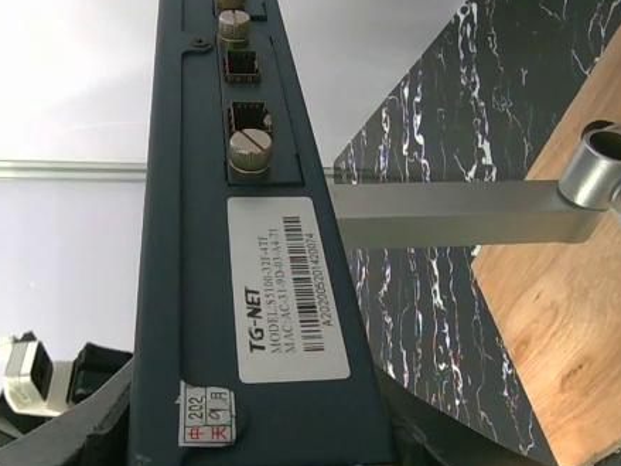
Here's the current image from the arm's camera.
Laterally, the wooden board at (606, 343) lies away from the gripper tips by 10 inches to the right.
Along the tool axis, the wooden board at (606, 343) sits beyond the tool tip by 6 inches.
